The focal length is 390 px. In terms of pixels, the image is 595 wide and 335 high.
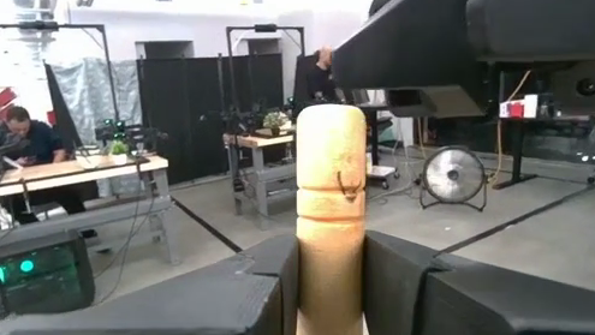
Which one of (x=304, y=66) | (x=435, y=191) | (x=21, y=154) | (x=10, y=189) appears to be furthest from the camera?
(x=304, y=66)

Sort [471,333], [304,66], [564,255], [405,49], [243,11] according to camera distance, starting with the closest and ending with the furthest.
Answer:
[471,333]
[405,49]
[564,255]
[304,66]
[243,11]

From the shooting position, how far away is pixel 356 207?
0.287 ft

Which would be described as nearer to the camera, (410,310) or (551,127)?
(410,310)

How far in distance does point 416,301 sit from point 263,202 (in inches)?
138.81

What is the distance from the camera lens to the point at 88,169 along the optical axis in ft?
8.405

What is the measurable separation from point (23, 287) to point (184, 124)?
280.0cm

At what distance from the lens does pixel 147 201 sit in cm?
284.6

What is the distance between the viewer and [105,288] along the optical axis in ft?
8.823

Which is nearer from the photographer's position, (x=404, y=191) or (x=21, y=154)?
(x=21, y=154)

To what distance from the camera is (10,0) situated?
4.246 meters

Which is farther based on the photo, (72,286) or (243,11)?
(243,11)

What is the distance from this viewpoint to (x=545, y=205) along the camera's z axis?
11.525 ft

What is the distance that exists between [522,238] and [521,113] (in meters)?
1.555

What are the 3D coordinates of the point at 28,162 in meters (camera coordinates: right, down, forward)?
(-2.147, -0.039, 3.025)

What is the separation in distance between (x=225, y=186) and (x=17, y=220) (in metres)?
2.474

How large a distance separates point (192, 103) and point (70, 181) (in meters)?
2.520

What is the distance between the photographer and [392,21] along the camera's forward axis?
0.125m

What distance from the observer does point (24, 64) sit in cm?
389.9

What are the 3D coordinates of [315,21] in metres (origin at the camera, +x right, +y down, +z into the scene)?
(0.230, -1.902, 5.161)

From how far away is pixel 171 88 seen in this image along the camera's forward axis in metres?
4.660

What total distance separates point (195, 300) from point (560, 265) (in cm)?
301.7

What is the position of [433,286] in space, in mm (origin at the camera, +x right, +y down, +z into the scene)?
(21, 19, 61)
